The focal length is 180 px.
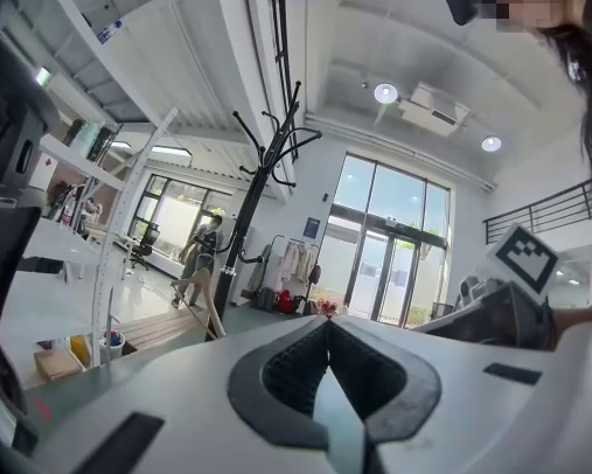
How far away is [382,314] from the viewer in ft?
12.716

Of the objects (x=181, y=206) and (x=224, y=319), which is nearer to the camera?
(x=224, y=319)

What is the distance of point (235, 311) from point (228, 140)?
2.834 meters

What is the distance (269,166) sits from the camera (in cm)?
64.0

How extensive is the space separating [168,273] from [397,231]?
19.748ft

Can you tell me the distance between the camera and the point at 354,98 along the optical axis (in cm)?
376.4

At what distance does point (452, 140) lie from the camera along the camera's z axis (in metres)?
3.457

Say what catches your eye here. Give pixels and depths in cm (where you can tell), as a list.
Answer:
- rack (248, 207): 62.8 cm
- hanger (203, 320)

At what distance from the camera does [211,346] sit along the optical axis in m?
0.074

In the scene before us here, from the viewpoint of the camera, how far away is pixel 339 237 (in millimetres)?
4173

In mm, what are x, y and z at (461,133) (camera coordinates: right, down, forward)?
(4490, -2879, 3097)

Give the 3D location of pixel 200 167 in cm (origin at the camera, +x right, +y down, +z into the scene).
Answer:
(-261.4, -181.3, 436.1)

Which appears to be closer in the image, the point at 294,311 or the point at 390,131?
the point at 294,311

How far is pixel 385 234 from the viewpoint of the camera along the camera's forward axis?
13.672 ft

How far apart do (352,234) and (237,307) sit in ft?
9.889

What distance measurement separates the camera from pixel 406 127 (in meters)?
3.831

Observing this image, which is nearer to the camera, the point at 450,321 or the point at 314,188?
the point at 450,321

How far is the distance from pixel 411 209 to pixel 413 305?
2.634 metres
